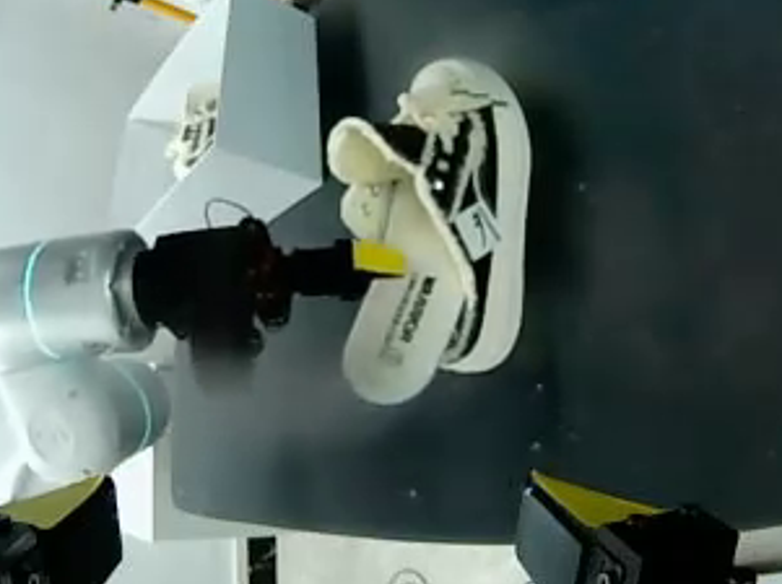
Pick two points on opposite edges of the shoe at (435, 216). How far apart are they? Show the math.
Actual span ≈ 13.5 cm
Opposite edges: (344, 216), (526, 216)
Span in pixels = 526 − 344 = 182 px
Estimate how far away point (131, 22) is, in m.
1.873
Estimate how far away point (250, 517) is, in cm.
61.6
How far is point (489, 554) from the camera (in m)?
1.143
